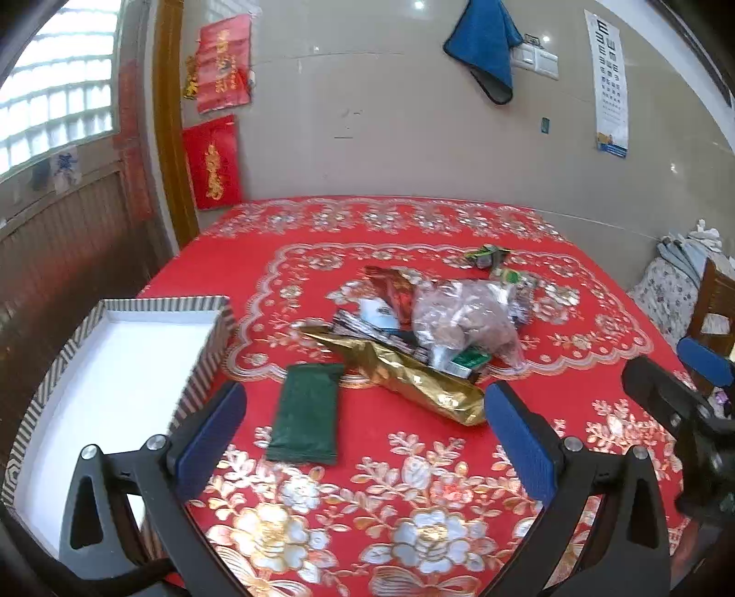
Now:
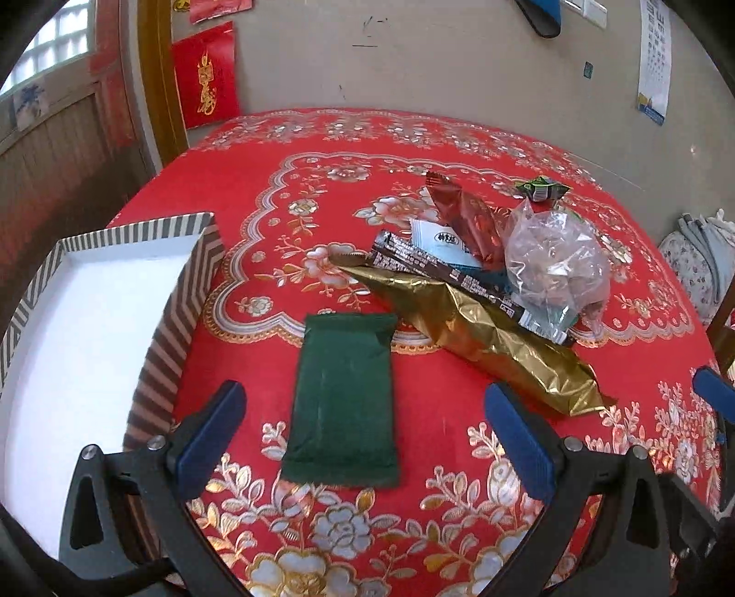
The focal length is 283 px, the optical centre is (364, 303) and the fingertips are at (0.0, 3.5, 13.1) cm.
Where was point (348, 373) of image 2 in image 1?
[309, 398]
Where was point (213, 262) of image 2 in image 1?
[228, 330]
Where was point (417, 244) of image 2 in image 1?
[362, 316]
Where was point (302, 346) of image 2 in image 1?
[284, 382]
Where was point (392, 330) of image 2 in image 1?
[341, 373]
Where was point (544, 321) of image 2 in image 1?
[449, 361]
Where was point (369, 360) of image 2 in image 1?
[322, 390]
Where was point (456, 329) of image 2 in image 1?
[381, 371]
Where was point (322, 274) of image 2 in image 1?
[300, 339]
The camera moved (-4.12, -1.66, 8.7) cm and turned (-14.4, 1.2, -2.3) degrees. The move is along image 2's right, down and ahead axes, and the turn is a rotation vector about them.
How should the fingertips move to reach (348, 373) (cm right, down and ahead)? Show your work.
Match in image 1: (309, 398)
Lens distortion: too large to triangulate
Depth by eye: about 13.4 cm
Right of the camera = (x - centre x) * depth / focal length = (348 - 364) * 13.4 / 283 = -0.8 cm
Down from the camera = (y - centre y) * depth / focal length = (373 - 303) * 13.4 / 283 = 3.3 cm
Offset = (right, down, depth) - fingertips = (-0.8, 3.3, 13.4) - (0.0, 3.5, 13.1) = (-0.8, -0.2, 0.3) cm
Between the fingers? yes
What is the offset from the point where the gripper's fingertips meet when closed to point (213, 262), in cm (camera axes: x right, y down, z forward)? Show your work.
Match in image 1: (228, 330)
Lens distortion: too large to triangulate
Depth by eye: about 17.5 cm
Right of the camera: about -10.5 cm
Down from the camera: about -2.8 cm
Offset = (right, down, depth) - fingertips = (-10.5, -2.8, 17.5) - (0.0, 3.5, 13.1) = (-10.5, -6.3, 4.4) cm
Between the fingers? no
